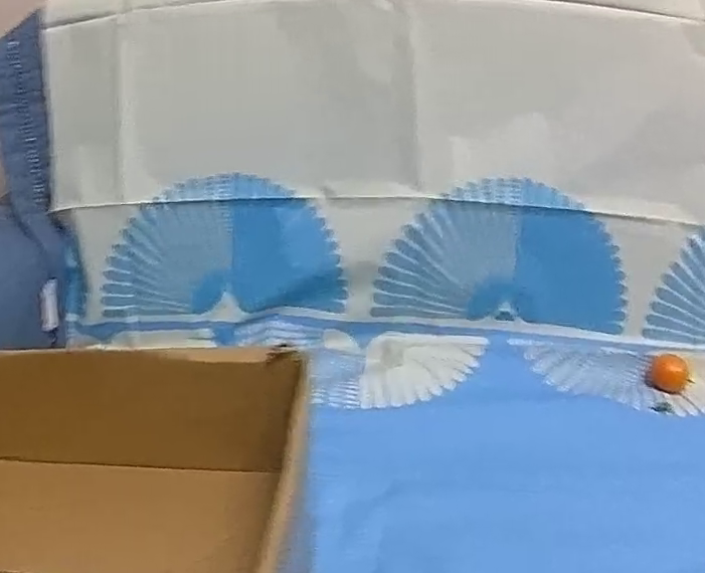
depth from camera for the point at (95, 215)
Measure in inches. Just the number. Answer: 31.5
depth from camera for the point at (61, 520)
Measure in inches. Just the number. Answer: 19.7
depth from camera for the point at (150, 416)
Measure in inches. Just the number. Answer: 21.5
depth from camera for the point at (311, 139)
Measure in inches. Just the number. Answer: 30.7
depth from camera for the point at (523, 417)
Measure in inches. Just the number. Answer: 26.0
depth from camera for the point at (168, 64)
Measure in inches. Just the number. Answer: 30.7
